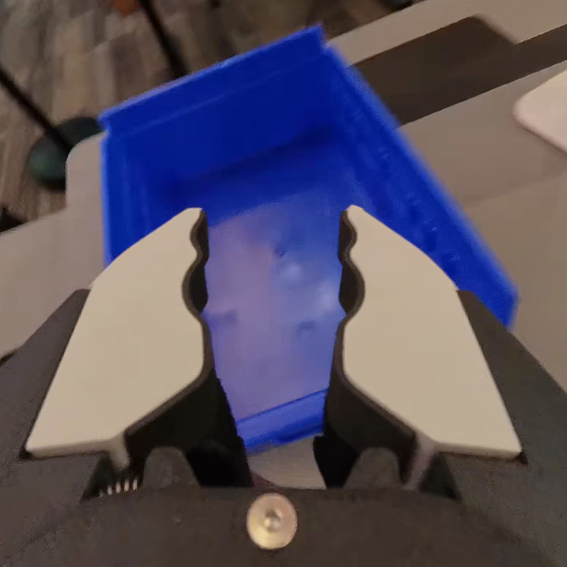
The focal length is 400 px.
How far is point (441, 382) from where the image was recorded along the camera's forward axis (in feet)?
0.240

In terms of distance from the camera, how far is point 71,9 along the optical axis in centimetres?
238.5

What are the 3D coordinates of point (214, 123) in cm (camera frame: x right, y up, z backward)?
(-6.8, 15.7, -37.5)

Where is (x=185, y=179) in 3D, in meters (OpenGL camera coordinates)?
(-0.106, 0.113, -0.419)

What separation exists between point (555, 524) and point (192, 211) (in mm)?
104

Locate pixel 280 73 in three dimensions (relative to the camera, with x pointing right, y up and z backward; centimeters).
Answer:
(-0.3, 19.4, -35.0)

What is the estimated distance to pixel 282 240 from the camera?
363mm

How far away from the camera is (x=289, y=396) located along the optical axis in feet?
0.991

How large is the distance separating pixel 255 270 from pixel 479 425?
29.6cm

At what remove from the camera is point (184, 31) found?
6.499 ft

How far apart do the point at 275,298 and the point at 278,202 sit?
0.101m

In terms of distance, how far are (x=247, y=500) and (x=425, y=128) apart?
0.406 m

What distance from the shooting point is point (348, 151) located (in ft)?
1.233

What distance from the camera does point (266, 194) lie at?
0.390 m

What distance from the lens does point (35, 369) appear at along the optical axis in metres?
0.073

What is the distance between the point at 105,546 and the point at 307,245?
31.4cm

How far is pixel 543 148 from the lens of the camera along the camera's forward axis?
13.69 inches
